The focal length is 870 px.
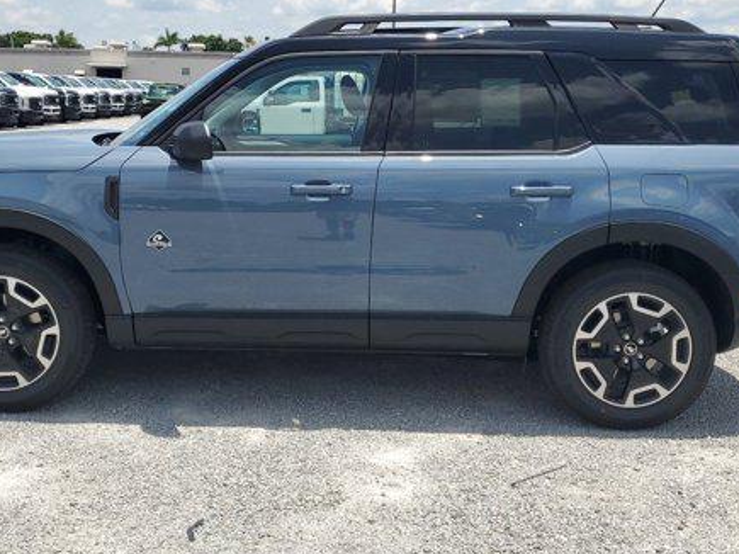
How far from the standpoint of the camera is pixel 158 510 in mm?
3193

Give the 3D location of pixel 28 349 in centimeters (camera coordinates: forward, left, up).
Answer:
(397, 157, -33)

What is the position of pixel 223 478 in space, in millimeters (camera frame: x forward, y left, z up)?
(3465, 577, -791)

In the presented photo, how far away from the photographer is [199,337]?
4007 mm

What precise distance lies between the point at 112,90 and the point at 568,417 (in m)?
37.8

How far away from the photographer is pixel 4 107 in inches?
964

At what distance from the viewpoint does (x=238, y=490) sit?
3372 mm

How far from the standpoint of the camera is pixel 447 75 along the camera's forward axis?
396 centimetres

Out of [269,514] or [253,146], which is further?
[253,146]

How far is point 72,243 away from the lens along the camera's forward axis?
388 cm

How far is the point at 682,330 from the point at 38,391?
2.93 m

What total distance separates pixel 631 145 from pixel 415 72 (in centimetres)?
102

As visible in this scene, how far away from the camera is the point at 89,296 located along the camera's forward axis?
4.04m

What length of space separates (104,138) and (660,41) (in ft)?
9.21

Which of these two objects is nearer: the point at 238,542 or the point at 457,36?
the point at 238,542

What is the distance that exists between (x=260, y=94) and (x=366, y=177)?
25.4 inches

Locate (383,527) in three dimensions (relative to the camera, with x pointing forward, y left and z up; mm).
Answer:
(3140, -45, -880)

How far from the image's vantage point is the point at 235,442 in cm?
380

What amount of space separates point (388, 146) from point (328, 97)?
0.40 m

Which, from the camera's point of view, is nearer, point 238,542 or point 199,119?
point 238,542

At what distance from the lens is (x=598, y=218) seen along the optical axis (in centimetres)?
389
